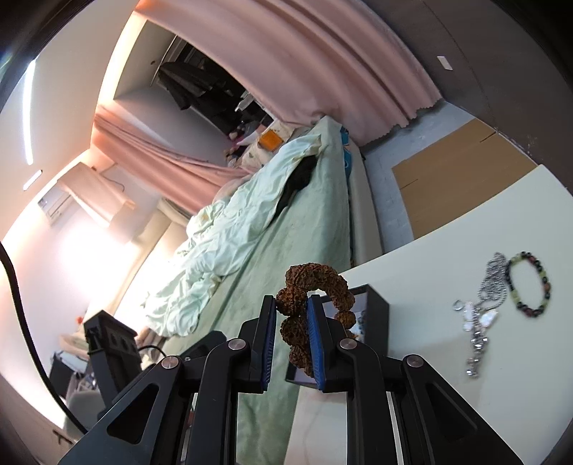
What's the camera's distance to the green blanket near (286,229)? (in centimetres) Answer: I'd estimate 65.1 centimetres.
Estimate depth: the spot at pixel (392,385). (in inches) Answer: It's 2.4 inches away.
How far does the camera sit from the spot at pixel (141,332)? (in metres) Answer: It's 1.063 metres away.
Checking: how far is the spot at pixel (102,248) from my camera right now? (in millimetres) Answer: About 1574 millimetres.
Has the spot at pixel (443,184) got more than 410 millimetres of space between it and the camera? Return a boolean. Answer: true
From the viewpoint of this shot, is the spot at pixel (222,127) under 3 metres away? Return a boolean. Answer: true
